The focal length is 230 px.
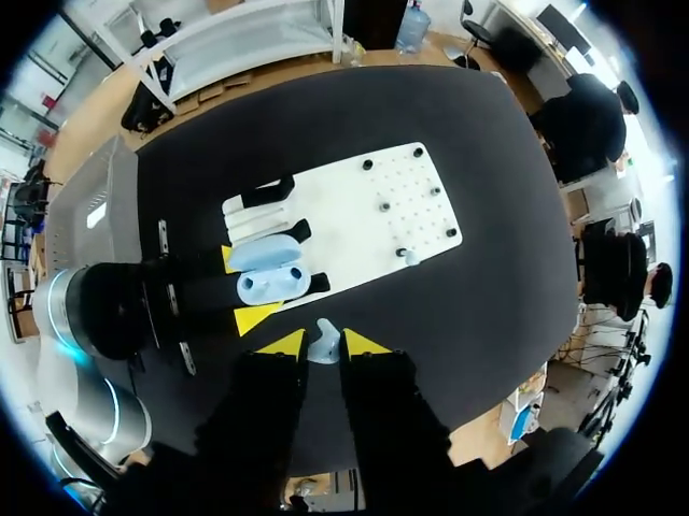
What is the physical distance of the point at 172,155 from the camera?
11.18 inches

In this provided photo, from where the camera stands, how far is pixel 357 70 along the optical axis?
304mm

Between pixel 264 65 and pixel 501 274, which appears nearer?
pixel 501 274

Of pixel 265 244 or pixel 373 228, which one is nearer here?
pixel 265 244

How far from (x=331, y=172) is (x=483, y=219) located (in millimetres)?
241

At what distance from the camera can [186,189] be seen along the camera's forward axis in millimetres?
280

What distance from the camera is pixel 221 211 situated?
0.914ft

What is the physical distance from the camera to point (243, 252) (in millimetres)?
137

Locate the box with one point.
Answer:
(102, 215)

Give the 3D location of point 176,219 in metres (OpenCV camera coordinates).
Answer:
(-0.227, -0.045, 0.276)

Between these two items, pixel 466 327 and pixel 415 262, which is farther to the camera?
pixel 466 327

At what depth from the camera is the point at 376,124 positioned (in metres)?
0.295

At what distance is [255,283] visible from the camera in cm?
14.5

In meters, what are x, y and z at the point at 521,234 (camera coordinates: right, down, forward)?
(0.331, -0.028, 0.293)

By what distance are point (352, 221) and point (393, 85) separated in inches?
10.30

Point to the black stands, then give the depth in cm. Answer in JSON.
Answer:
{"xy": [267, 194], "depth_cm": 25.7}

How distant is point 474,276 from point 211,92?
1.577 m

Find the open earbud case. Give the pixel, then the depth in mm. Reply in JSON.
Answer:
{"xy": [270, 275], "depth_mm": 146}

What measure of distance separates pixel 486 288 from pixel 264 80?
1.506 m

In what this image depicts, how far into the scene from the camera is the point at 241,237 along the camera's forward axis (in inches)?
10.72
